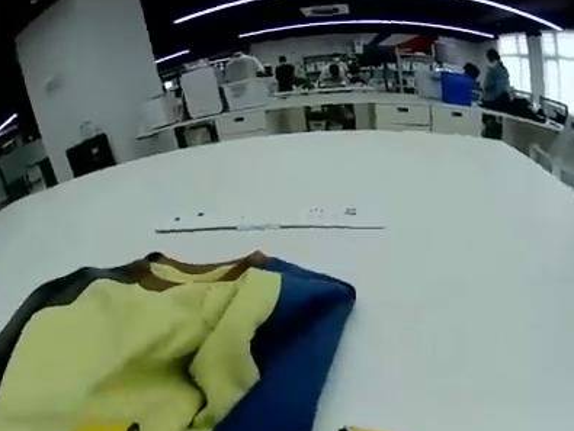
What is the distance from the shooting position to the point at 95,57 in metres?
2.140

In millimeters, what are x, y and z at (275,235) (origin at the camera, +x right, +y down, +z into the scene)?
(-13, 22, 336)

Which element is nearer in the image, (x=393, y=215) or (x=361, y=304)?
(x=361, y=304)

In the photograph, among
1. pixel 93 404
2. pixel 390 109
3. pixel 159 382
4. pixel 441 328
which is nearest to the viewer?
pixel 93 404

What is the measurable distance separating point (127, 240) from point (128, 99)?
2.738 meters

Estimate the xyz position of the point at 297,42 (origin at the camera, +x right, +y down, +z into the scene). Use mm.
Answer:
(357, -3546, 5536)

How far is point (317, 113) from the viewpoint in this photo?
455.5 cm

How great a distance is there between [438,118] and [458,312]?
2.052 meters

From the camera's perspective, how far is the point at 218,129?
217.7 cm

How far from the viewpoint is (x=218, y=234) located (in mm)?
358

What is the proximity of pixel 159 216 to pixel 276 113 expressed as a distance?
2125 millimetres

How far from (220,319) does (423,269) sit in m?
0.186

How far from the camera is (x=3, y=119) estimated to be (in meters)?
3.541

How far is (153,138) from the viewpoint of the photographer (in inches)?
103.43

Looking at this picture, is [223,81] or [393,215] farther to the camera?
[223,81]

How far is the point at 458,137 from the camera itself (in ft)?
2.509

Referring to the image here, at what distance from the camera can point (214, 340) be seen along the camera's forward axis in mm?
149

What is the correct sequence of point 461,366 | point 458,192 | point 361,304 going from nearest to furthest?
point 461,366 → point 361,304 → point 458,192

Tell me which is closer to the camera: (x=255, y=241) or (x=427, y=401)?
(x=427, y=401)

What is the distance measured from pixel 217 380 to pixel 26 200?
1.528 m

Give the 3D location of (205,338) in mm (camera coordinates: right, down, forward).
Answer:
(-44, 68, 155)

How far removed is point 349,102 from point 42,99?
2.727 m

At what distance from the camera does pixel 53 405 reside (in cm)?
9.5
